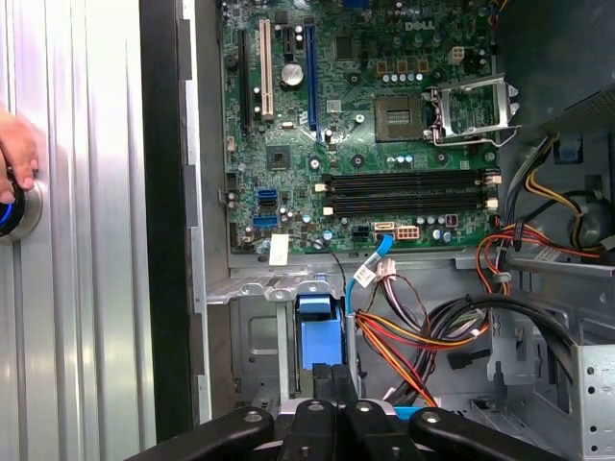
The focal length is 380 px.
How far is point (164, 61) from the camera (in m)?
0.190
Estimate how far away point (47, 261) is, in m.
0.369
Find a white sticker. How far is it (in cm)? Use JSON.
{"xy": [279, 252], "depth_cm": 28.4}
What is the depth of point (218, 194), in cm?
32.3
